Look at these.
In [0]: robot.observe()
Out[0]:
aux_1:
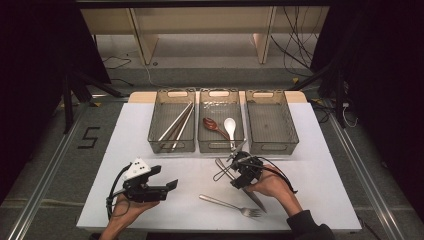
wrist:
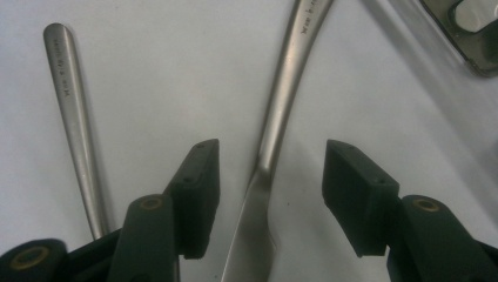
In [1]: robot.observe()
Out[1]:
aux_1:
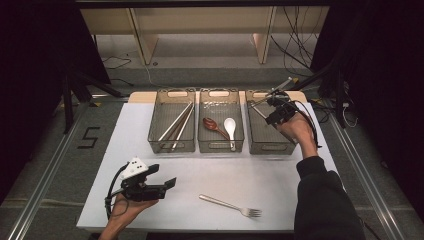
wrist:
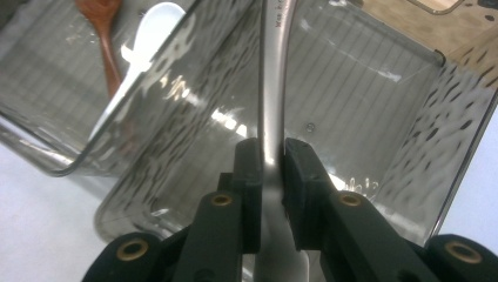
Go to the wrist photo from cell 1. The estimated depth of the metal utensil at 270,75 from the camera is 8.7 cm.
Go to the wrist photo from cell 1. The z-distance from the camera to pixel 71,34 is 22.1 cm.
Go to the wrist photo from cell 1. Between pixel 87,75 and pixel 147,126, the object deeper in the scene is pixel 87,75.
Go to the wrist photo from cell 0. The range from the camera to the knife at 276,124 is 12.5 cm.
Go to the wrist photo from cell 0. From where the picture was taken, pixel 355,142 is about 12.5 cm away.
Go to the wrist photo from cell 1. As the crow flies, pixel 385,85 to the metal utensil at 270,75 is 18.2 cm.
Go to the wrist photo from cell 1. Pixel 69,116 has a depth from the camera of 20.9 cm.
